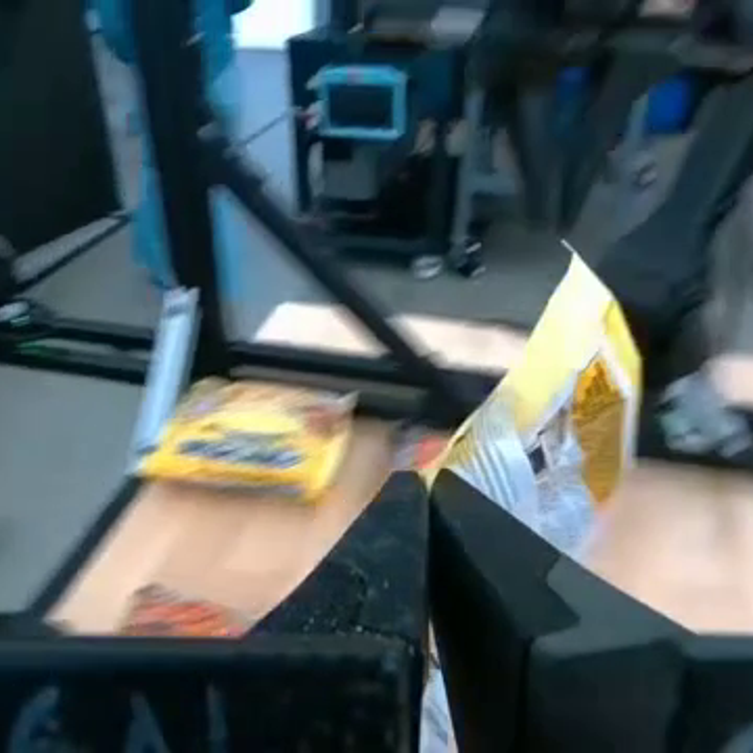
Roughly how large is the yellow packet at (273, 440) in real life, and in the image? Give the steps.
Physical size ~ 14.1 cm
Opposite edges: (168, 424), (346, 451)
Size in pixels = sqrt((346 - 168)**2 + (451 - 424)**2) = 180 px
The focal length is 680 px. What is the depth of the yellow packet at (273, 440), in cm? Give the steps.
Depth = focal length * physical size / size in pixels = 680 * 14.1 / 180 = 53.3 cm
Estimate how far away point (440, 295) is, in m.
2.572
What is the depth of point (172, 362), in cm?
55.0
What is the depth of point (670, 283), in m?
0.444
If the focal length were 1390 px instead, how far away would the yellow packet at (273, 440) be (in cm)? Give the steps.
Depth = focal length * physical size / size in pixels = 1390 * 14.1 / 180 = 108.9 cm
